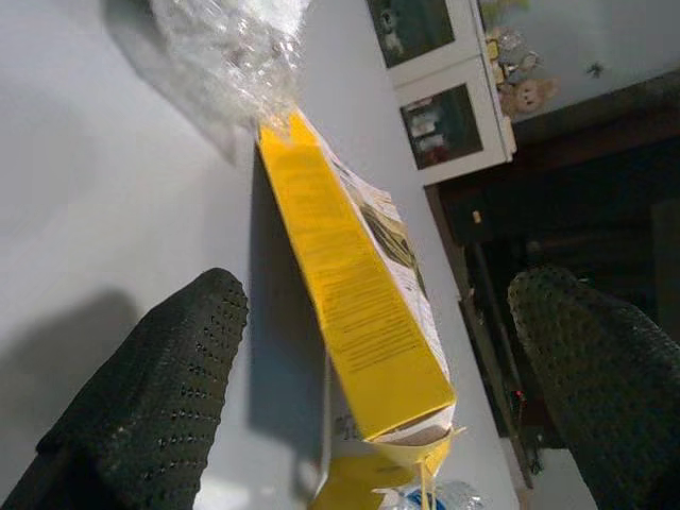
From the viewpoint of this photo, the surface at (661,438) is 6 centimetres away.
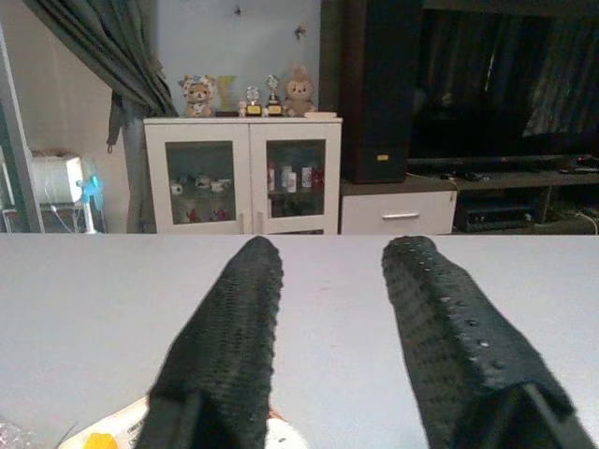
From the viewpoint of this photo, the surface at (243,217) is 127 centimetres away.
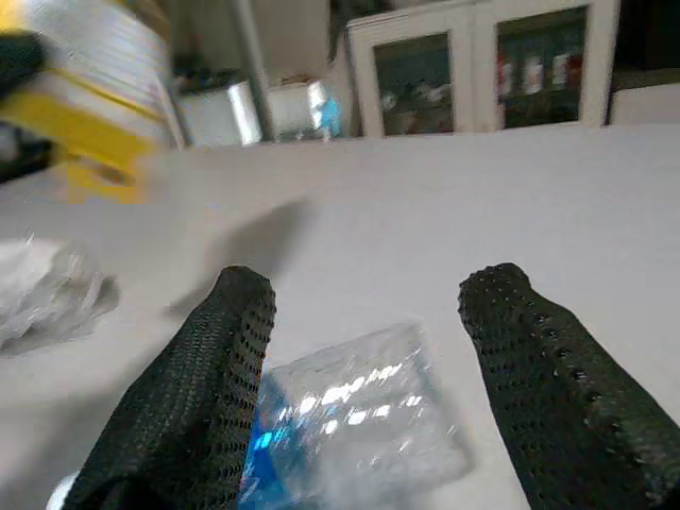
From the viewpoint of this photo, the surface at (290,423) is 20 centimetres away.
